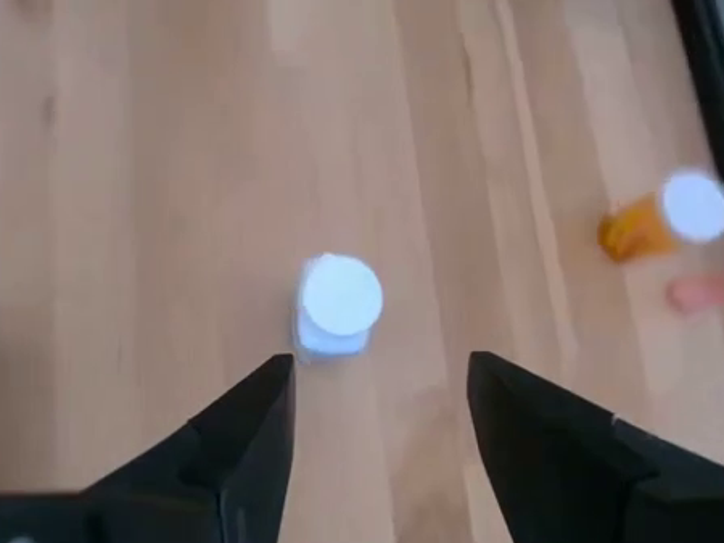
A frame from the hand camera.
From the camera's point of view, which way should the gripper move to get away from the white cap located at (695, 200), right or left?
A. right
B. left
B
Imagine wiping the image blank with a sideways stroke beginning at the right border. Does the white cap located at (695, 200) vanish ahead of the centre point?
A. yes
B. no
A
